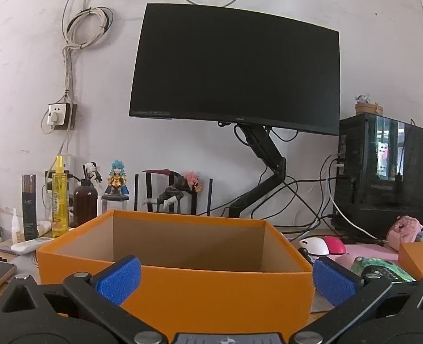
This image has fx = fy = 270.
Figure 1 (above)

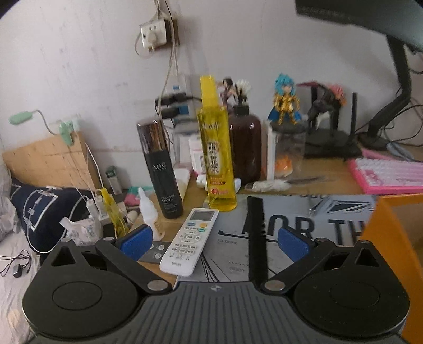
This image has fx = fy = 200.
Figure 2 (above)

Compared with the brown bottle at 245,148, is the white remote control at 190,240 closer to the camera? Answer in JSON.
{"value": true}
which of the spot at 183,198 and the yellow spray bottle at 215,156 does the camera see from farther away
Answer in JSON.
{"value": "spot at 183,198"}
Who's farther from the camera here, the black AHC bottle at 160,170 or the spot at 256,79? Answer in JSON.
{"value": "spot at 256,79"}
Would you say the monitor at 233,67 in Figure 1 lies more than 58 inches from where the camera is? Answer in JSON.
{"value": false}
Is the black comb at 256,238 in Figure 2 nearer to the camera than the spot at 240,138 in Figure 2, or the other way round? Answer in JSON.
{"value": "black comb at 256,238 in Figure 2"}
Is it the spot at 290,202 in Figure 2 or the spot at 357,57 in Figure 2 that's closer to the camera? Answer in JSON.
{"value": "spot at 290,202 in Figure 2"}
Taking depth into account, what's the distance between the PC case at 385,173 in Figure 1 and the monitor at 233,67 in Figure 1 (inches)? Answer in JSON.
{"value_in": 23.9}
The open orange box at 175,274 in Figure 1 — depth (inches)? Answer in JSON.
{"value_in": 8.9}
